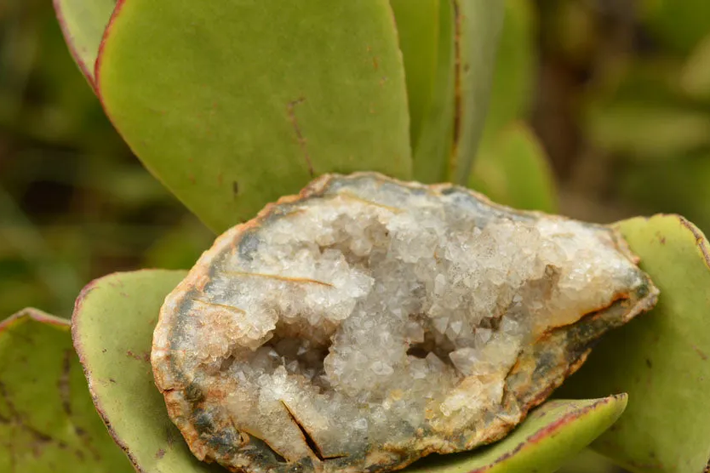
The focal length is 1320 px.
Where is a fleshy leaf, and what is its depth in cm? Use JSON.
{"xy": [672, 359], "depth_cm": 20.8}
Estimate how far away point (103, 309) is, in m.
0.203
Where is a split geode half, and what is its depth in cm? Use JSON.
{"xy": [383, 327], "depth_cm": 20.7}
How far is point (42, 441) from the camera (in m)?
0.241
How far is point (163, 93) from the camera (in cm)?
21.7
